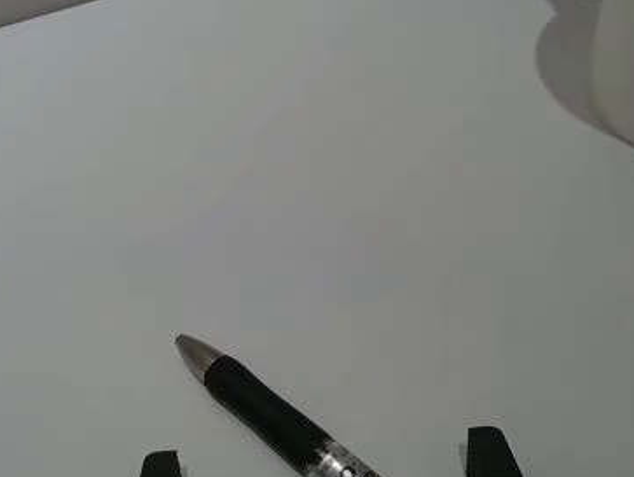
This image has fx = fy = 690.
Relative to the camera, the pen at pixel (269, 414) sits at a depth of 167 millimetres.
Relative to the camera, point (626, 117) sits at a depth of 233 millimetres.
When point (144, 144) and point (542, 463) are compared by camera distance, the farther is point (144, 144).
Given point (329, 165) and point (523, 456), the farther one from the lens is point (329, 165).
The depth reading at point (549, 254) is 209 millimetres.
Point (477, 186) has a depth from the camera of 225 millimetres.
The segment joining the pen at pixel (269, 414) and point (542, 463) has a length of 68 millimetres.
